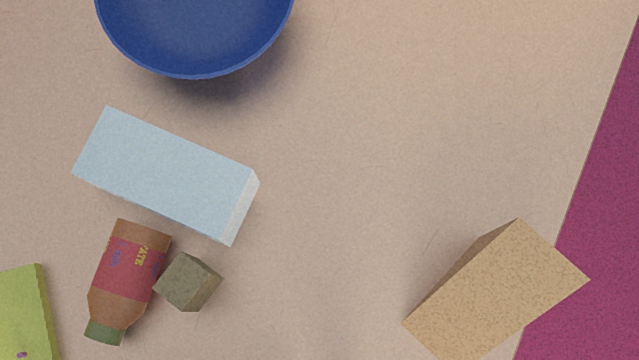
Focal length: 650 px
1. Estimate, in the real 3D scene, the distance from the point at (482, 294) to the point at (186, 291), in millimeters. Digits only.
223
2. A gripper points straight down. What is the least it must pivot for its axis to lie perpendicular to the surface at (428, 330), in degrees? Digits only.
51
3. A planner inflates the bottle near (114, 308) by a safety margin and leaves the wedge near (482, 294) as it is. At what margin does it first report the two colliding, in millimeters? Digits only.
205
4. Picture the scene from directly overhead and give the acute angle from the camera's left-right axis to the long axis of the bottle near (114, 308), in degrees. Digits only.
72
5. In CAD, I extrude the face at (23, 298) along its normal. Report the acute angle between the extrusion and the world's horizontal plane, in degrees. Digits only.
90
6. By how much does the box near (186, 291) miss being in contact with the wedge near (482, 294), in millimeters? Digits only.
155
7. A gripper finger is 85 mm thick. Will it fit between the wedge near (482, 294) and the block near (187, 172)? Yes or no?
yes
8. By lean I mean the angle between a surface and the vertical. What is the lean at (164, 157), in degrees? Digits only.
90
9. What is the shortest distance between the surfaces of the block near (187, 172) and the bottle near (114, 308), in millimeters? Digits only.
12
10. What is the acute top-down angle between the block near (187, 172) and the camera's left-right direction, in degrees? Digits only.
24
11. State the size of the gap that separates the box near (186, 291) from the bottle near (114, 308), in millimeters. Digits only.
11
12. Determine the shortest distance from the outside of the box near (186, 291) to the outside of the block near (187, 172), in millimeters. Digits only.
20
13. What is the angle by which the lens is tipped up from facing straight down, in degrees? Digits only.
11
